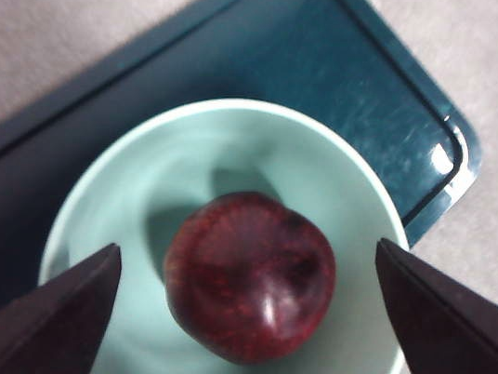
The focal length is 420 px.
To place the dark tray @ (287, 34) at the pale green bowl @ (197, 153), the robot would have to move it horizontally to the left in the image.
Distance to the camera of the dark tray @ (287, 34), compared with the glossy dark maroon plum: farther.
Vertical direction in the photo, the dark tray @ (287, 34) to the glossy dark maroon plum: down.
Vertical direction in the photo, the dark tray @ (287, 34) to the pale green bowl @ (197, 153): down.
